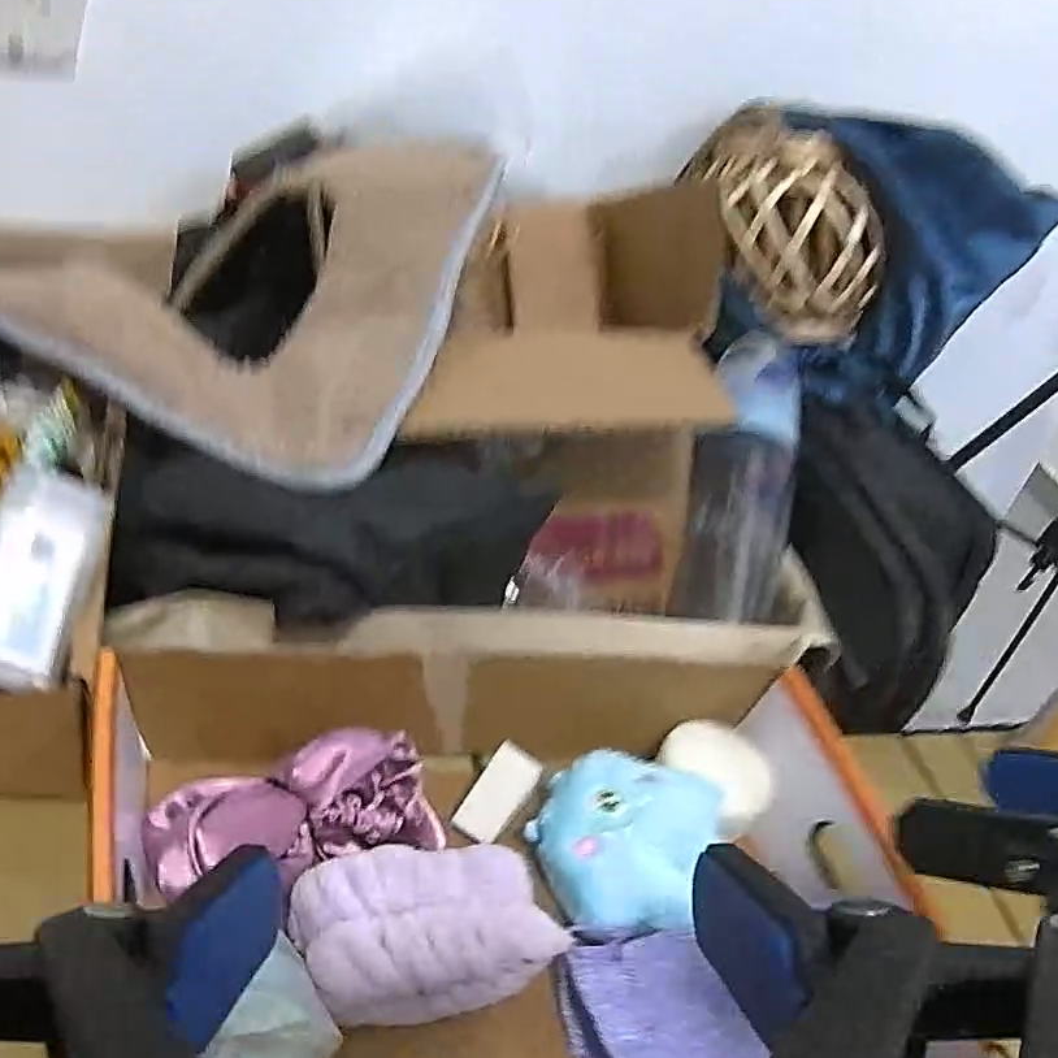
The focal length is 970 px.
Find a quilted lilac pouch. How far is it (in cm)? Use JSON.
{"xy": [402, 933], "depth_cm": 32.9}
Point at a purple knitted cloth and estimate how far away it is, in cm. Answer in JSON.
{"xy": [662, 1045], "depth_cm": 33.7}
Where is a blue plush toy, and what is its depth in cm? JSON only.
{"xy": [625, 828], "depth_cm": 39.9}
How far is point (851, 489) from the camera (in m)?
0.632
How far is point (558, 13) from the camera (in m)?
0.735
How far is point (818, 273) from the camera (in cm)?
79.5
